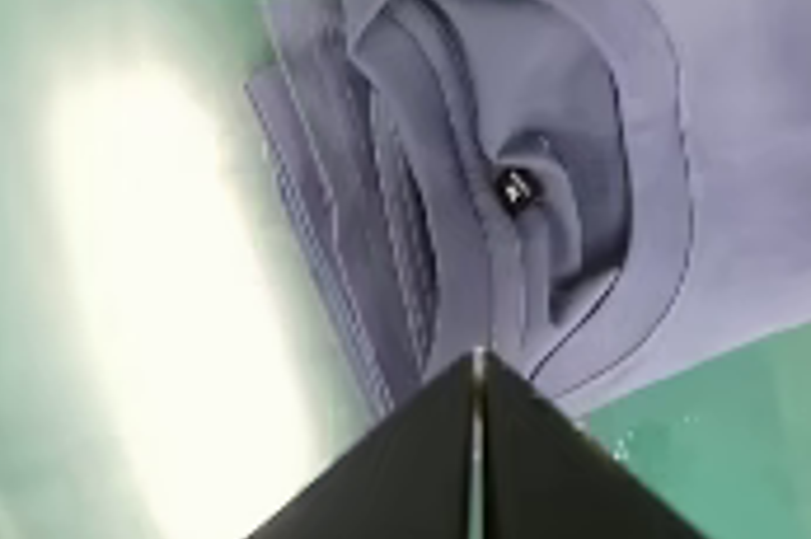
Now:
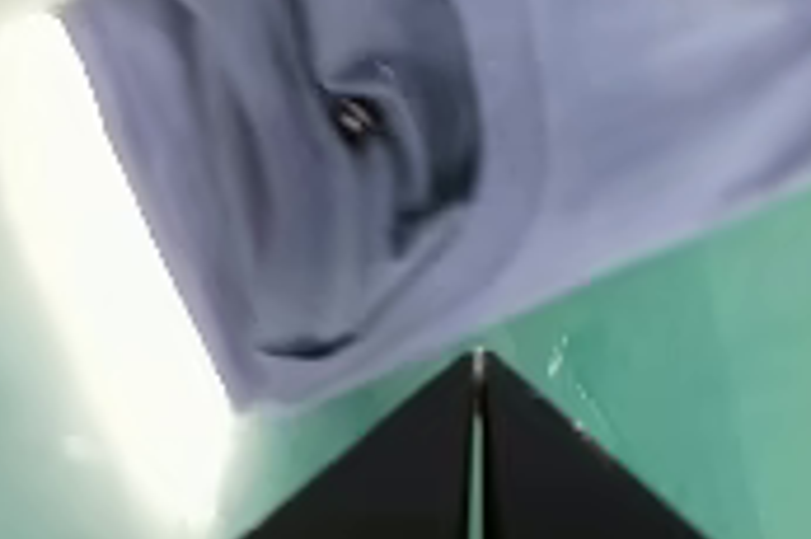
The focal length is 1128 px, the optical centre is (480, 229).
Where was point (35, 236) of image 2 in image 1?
[135, 308]
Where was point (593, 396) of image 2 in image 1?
[663, 482]
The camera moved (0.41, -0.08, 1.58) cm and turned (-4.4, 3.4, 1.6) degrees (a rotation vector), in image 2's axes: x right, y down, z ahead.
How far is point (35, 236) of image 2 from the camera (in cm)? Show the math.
Same point in image 1: (135, 308)
Lens distortion: small
Corrected for the turn = (135, 308) rotated by (4.4, -3.4, -1.6) degrees = (63, 233)
Disparity in x = 63 - 35 = 28 px
Pixels from centre = 63 - 480 = -417 px
Depth = (focal length × move right - pixels from centre × move ahead) / disparity = (1128 × 0.41 - (-417) × 1.58) / 28 = (462.48 - (-658.86)) / 28 = 1121.34 / 28 = 40.0 cm
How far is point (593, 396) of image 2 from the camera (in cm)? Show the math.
Same point in image 1: (663, 482)
Lens distortion: small
Corrected for the turn = (663, 482) rotated by (4.4, -3.4, -1.6) degrees = (598, 387)
Disparity in y = 387 - 396 = -9 px, too small to triangulate
Depth ≈ 44.4 cm
